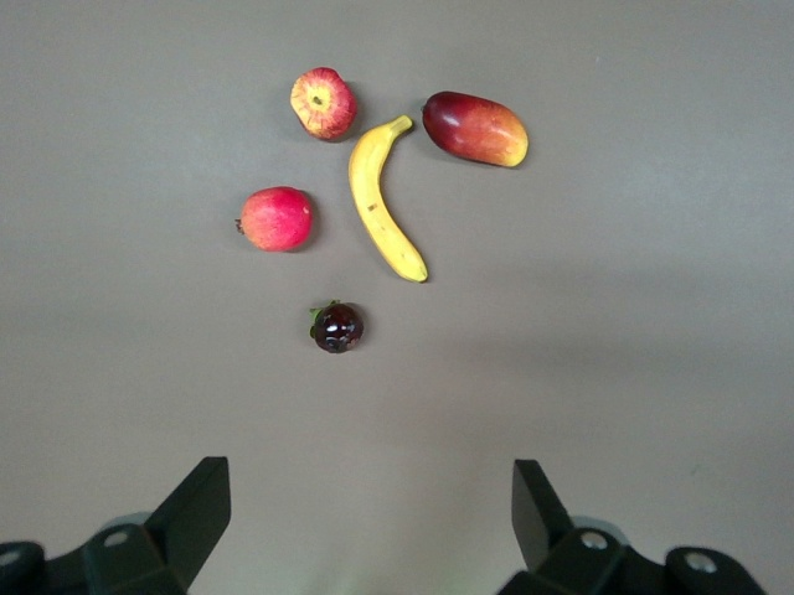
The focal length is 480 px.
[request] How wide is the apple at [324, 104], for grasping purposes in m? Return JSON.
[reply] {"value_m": 0.061}
